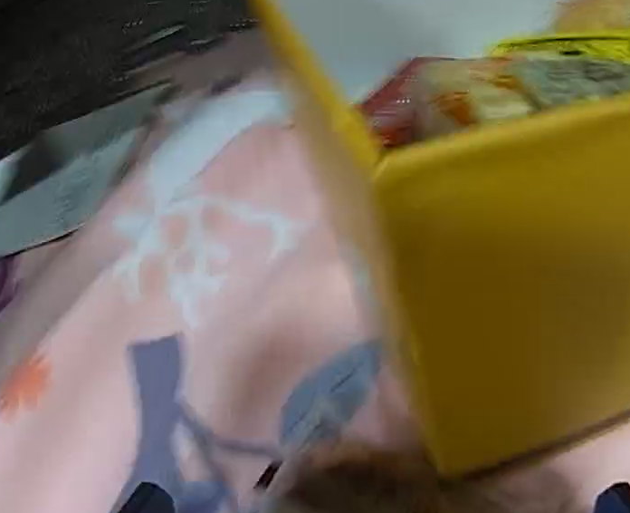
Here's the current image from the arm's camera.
How far is the point at <614, 402> from me, looking through this camera? ~12.7 cm
Depth to the point at <157, 99>, please. ~37.1 cm
How far back from the lens is the point at <40, 87>? ~27.8 cm
